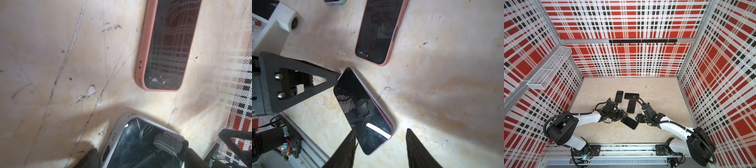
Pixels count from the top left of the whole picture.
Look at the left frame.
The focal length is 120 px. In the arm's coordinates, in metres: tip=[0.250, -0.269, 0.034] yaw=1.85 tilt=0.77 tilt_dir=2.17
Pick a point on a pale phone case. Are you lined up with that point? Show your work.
Pale phone case: at (111, 142)
Spot straight below the gripper: (128, 146)
Offset right in the image: about -0.013 m
Offset up in the image: about 0.008 m
Image right, in the arm's axes = (cos(yaw), sin(yaw)) = (cos(1.85), sin(1.85)) = (-0.276, 0.961)
Image up, in the arm's axes = (-sin(yaw), cos(yaw)) = (-0.961, -0.276)
Move = offset right * image right + offset up * image up = -0.013 * (-0.276, 0.961) + 0.008 * (-0.961, -0.276) = (-0.004, -0.015) m
New position = tip + move = (0.250, -0.269) + (-0.004, -0.015) = (0.246, -0.284) m
Distance to move = sqrt((-0.004)^2 + (-0.015)^2) = 0.016 m
Lined up (within 0.02 m)? 0.016 < 0.02, so yes
